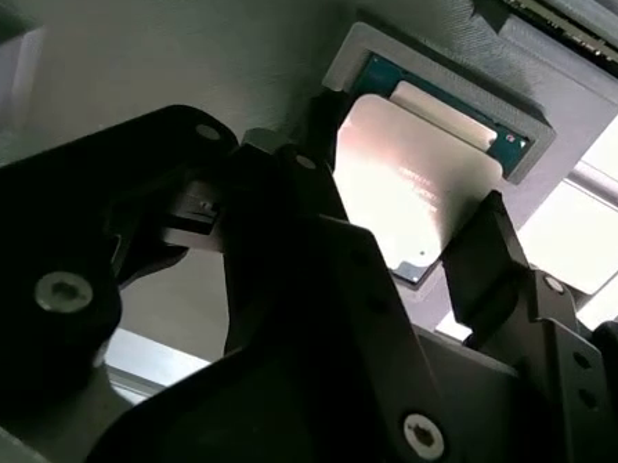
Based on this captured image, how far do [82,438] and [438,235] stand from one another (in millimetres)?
106

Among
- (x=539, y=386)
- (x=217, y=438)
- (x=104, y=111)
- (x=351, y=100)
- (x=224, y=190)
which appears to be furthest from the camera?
(x=104, y=111)

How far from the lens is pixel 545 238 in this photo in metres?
0.17

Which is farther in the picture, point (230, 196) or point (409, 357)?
point (230, 196)

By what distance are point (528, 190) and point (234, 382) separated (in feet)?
0.37

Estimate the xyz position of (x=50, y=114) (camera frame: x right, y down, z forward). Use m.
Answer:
(-0.070, -0.032, 0.153)

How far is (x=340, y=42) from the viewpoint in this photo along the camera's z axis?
0.13m

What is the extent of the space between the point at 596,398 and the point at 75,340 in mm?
75

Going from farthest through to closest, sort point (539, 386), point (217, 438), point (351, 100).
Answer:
1. point (351, 100)
2. point (539, 386)
3. point (217, 438)

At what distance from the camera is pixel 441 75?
12.6cm

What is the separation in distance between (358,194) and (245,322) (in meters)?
0.05

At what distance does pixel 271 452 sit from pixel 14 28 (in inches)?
4.94

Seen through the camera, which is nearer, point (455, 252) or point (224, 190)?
point (224, 190)

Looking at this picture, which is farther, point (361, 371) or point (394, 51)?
point (394, 51)

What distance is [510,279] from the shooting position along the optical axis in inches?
4.82

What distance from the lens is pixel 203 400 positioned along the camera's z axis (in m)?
0.07

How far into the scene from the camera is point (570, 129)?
141 mm

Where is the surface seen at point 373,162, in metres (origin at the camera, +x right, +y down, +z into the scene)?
(0.016, -0.017, 0.136)

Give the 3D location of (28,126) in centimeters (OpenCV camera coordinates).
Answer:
(-7.8, -2.9, 15.6)

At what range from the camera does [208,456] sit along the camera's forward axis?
6.0 centimetres

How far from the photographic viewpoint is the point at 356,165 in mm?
137

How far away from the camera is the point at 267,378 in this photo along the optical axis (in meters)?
0.07

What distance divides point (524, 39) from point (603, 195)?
0.07m
